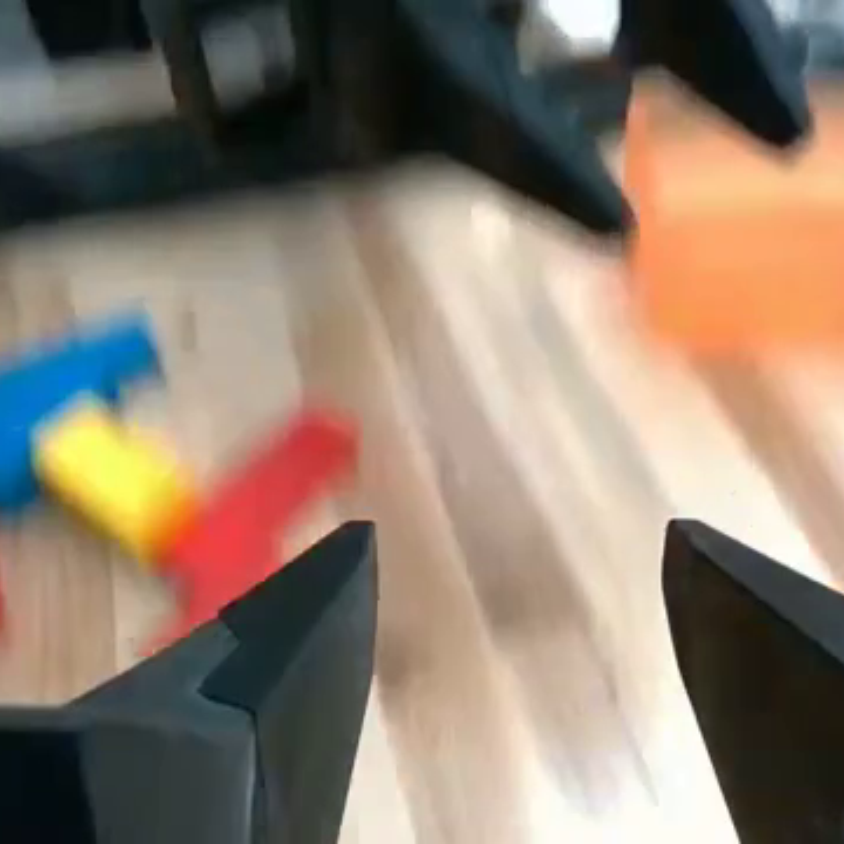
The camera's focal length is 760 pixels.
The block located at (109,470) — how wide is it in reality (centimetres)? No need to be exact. 3
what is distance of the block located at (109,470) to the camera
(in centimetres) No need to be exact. 28
